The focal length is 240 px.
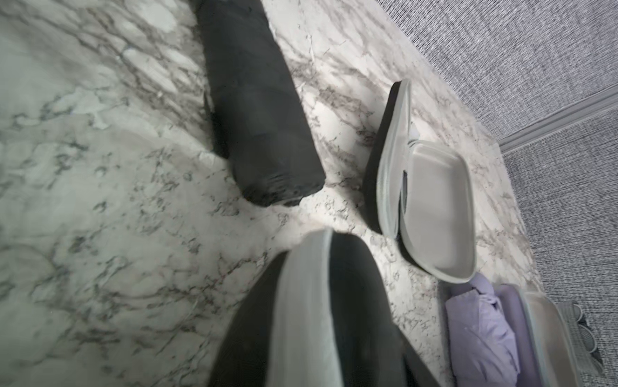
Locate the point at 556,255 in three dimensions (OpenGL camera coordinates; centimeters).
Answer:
(63.5, -14.9, -57.1)

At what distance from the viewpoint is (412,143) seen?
0.290 metres

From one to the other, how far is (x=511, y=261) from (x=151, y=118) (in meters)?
0.566

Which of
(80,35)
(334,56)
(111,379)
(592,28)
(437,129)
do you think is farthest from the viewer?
(592,28)

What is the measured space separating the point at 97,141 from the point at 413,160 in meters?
0.284

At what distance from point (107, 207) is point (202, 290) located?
55 millimetres

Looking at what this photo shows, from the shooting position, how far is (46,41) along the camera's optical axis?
0.116 metres

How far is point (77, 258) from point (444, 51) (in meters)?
0.672

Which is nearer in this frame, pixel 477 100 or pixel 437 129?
pixel 437 129

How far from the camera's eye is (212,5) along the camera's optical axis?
0.503 ft

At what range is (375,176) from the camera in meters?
0.174

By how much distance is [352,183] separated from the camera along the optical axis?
8.41 inches

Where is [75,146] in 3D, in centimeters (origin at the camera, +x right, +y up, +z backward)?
(-10.3, 1.9, -10.9)

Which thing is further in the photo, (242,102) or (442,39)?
(442,39)

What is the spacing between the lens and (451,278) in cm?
21.6

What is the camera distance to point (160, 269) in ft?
0.368

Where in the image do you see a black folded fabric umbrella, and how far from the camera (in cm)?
[259, 108], 14.0 cm

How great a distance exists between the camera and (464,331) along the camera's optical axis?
8.44 inches
